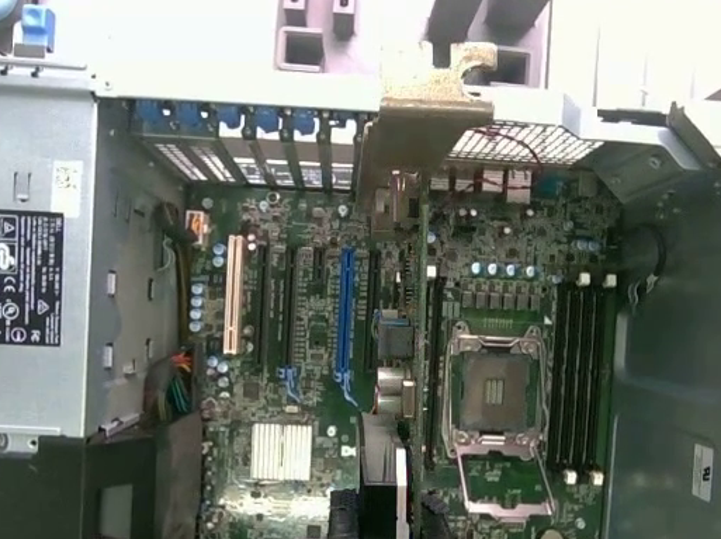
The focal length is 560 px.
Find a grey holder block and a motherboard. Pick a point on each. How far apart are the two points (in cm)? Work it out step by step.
Grey holder block: pixel (300, 44), depth ≈ 39.2 cm
Motherboard: pixel (309, 317), depth ≈ 41.3 cm
Difference across the image ≈ 19.5 cm
Depth difference = 41.3 − 39.2 = 2.1 cm
Distance = √(difference across the image² + depth difference²) = √(19.5² + 2.1²) = 19.6 cm
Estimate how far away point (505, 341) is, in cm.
41.7
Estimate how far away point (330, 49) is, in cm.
42.3
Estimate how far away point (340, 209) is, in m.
0.412
